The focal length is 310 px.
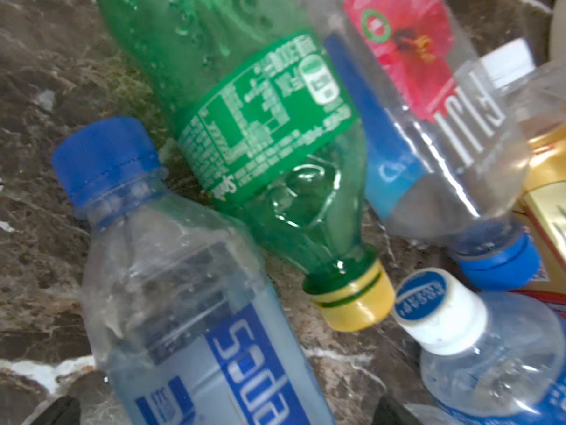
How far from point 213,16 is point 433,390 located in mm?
177

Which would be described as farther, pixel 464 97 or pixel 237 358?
pixel 464 97

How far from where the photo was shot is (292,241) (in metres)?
0.113

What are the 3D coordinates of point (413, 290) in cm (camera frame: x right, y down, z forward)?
(5.8, 3.4, 15.6)

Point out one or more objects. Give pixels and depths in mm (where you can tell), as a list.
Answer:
- blue-labelled soda water bottle (216, 370)
- Fiji bottle (425, 103): 132 mm
- green bottle (240, 93): 93 mm

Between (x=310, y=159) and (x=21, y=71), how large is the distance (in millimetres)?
119

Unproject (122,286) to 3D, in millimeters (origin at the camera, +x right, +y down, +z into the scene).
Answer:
(-43, 18, 76)

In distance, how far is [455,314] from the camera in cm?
14.0

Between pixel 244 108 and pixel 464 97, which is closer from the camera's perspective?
pixel 244 108

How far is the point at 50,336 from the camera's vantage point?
0.344 feet

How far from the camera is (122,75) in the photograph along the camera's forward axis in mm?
131

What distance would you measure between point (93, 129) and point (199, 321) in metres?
0.062

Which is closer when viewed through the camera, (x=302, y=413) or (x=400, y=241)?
(x=302, y=413)

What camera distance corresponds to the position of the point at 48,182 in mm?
112

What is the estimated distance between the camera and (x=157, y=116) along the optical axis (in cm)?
13.6

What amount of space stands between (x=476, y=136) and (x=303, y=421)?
0.391 ft

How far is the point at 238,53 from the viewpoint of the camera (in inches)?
3.69

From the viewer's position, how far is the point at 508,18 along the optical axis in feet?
0.852
